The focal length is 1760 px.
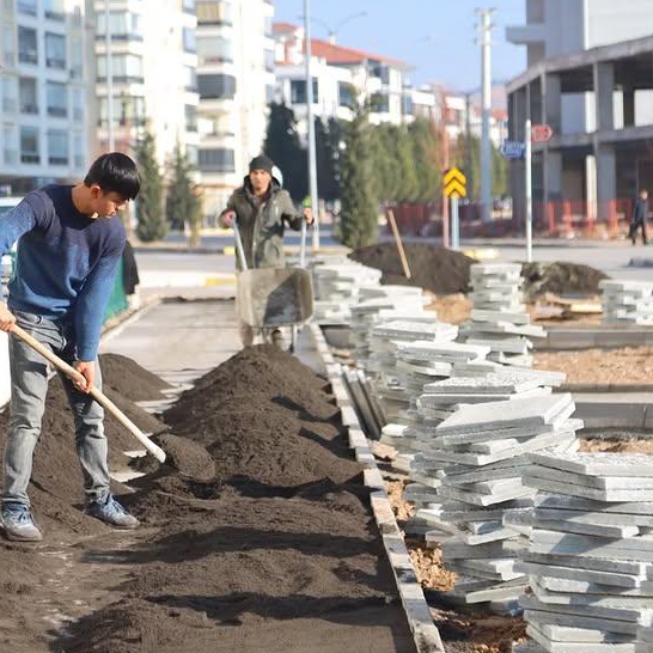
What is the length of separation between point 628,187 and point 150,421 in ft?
197

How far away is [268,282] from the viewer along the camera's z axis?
15.8 m

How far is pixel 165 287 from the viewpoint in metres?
36.4

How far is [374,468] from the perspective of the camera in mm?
10544

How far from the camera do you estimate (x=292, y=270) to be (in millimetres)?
15898

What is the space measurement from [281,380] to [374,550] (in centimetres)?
567

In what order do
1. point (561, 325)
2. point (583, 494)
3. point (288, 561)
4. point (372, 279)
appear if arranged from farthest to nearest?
point (372, 279)
point (561, 325)
point (288, 561)
point (583, 494)

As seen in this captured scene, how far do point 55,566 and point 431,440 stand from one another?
2.08 meters

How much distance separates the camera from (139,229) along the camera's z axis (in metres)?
67.6

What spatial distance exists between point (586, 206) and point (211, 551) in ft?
186

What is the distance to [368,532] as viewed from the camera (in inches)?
343

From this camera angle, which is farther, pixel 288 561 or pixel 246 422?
pixel 246 422

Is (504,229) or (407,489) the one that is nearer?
(407,489)

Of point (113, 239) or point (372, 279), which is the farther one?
point (372, 279)

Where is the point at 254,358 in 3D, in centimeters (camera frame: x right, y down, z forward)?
(-60, 26, 1464)

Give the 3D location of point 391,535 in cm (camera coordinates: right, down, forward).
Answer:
(31, 99, 836)

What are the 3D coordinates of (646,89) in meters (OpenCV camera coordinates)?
(13.00, -9.65, 71.21)

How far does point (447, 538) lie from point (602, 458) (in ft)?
5.62

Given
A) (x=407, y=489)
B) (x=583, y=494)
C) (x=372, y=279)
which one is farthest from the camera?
(x=372, y=279)

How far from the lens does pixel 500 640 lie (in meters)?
7.20

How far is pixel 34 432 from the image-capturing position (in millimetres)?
8664

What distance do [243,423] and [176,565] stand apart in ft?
12.0

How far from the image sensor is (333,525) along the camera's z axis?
28.7 ft
